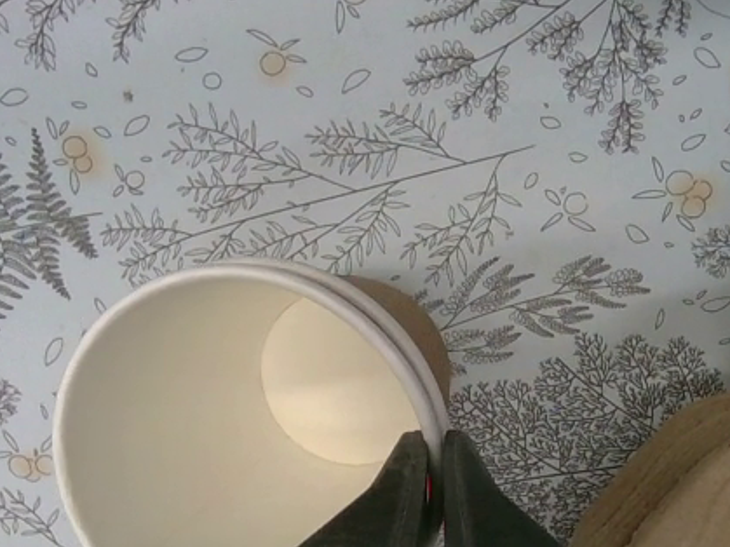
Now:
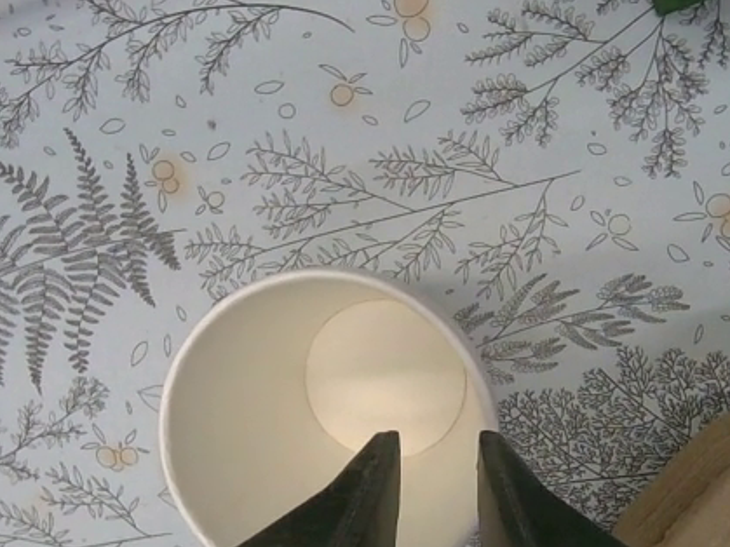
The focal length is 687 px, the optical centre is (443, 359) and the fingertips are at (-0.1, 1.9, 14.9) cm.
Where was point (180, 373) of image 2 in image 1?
[78, 375]
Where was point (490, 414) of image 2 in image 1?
[442, 409]
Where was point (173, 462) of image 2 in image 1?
[75, 475]
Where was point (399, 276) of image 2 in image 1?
[341, 261]
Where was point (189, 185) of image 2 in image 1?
[104, 164]
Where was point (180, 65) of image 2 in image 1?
[89, 28]
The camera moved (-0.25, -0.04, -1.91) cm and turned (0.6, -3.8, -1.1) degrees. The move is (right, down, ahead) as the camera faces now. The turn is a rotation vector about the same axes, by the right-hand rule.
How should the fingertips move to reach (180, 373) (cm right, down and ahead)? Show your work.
Match in image 1: (78, 375)
Lens distortion: small
With the camera's turn undone = (78, 375) rotated by (-0.6, 3.8, 1.1) degrees = (134, 375)
Disparity in x = 134 − 180 = -46 px
Pixels from centre = 134 − 443 = -309 px
Depth = (focal length × move right − pixels from centre × move ahead) ÷ disparity = (687 × (-0.25) − (-309) × (-1.91)) ÷ (-46) = (-171.75 − 590.19) ÷ (-46) = -761.94 ÷ (-46) = 16.6 cm
Right of the camera = (x − centre x) × depth ÷ focal length = (180 − 443) × 16.6 ÷ 687 = -6.4 cm
Down from the camera = (y − centre y) × depth ÷ focal length = (373 − 359) × 16.6 ÷ 687 = 0.3 cm
Offset = (right, down, depth) − fingertips = (-6.4, 0.3, 16.6) − (-0.1, 1.9, 14.9) = (-6.3, -1.6, 1.7) cm
If I closed now, would that point be between the fingertips? no
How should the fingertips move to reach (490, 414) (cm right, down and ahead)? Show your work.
Match in image 1: (442, 409)
Lens distortion: small
With the camera's turn undone = (442, 409) rotated by (-0.6, 3.8, 1.1) degrees = (487, 417)
Disparity in x = 487 − 490 = -3 px, too small to triangulate
Depth by eye ≈ 16.1 cm
Right of the camera = (x − centre x) × depth ÷ focal length = (490 − 443) × 16.1 ÷ 687 = 1.1 cm
Down from the camera = (y − centre y) × depth ÷ focal length = (414 − 359) × 16.1 ÷ 687 = 1.3 cm
Offset = (right, down, depth) − fingertips = (1.1, 1.3, 16.1) − (-0.1, 1.9, 14.9) = (1.2, -0.6, 1.2) cm
If I closed now, would that point be between the fingertips? maybe
